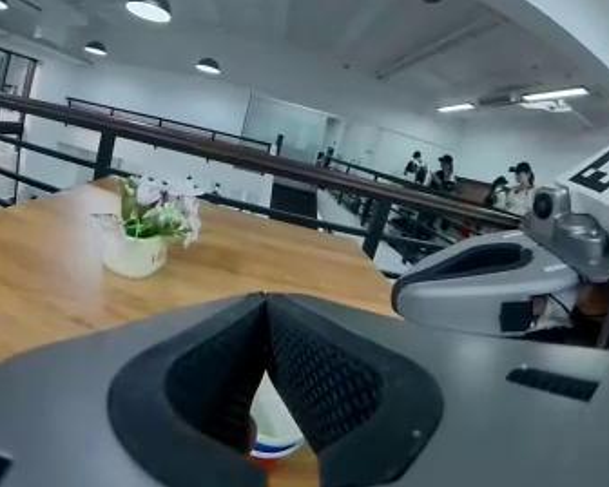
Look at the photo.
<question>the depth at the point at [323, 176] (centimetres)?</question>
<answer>115.9 cm.</answer>
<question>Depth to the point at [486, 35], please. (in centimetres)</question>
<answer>293.5 cm from the camera.</answer>
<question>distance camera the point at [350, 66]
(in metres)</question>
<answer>About 4.904 m.</answer>
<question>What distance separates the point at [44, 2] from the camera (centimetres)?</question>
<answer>Depth: 215.3 cm.</answer>
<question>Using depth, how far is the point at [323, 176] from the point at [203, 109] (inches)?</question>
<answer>Around 194.8 in, point to point.</answer>
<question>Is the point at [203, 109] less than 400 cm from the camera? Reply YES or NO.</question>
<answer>NO.</answer>
